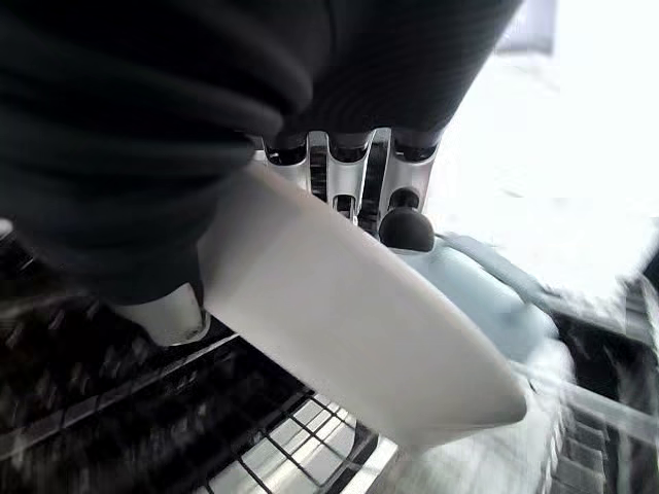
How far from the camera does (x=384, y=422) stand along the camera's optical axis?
0.104 metres

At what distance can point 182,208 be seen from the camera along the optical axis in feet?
0.204

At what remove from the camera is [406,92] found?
70 millimetres

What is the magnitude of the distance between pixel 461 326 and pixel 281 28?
80 millimetres

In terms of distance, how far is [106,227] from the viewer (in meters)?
0.060

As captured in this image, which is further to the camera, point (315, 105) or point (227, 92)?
point (315, 105)

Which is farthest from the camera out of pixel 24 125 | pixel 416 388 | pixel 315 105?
pixel 416 388

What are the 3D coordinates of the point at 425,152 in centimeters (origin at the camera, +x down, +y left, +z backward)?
(-3.6, -3.6, -10.6)

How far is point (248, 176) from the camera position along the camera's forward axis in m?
0.081

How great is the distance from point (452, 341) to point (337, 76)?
0.071 meters

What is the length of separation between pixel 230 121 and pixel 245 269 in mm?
41

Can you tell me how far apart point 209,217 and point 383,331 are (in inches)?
2.12

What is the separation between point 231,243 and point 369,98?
4.8 centimetres

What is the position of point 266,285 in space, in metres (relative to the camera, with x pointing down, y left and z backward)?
(0.006, 0.013, -0.090)

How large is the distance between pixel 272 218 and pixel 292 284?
19 mm

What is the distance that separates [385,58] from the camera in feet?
0.198

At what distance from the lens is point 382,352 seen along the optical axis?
92 millimetres

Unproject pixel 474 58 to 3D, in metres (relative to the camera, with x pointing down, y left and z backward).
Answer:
(-0.040, -0.031, -0.063)

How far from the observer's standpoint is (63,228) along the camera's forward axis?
6.1 centimetres

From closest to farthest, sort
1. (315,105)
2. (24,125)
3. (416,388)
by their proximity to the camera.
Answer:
(24,125) → (315,105) → (416,388)

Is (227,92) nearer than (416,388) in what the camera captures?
Yes

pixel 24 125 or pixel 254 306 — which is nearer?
pixel 24 125

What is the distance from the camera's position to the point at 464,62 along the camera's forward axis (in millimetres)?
64
